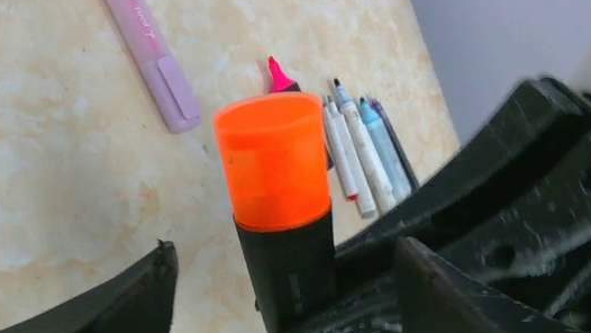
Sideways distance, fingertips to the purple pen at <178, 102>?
For the purple pen at <178, 102>: 6.9 cm left.
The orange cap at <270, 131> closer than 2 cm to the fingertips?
No.
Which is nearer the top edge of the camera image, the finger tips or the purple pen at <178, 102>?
The purple pen at <178, 102> is closer to the top edge than the finger tips.
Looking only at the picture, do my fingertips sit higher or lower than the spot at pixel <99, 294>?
The fingertips are higher in the picture.
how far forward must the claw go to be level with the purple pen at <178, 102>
I'd say 14.9 cm.
